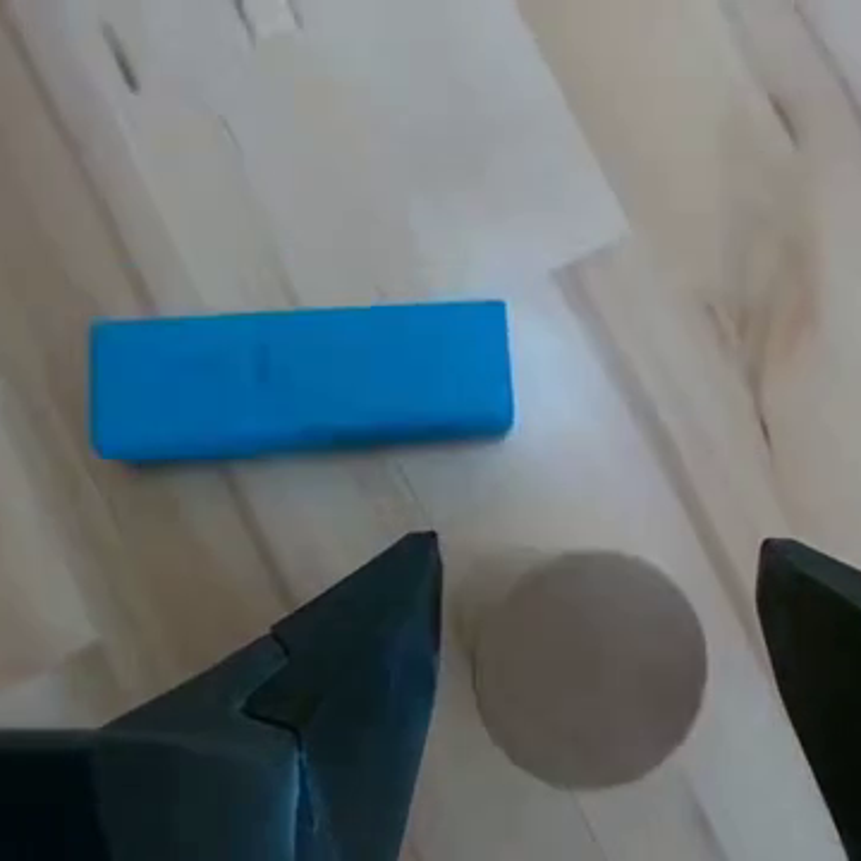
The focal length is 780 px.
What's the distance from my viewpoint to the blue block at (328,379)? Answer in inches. Approx. 5.7 inches
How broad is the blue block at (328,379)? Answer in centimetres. Approx. 2.6 centimetres
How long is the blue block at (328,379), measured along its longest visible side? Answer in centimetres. Approx. 7.5 centimetres
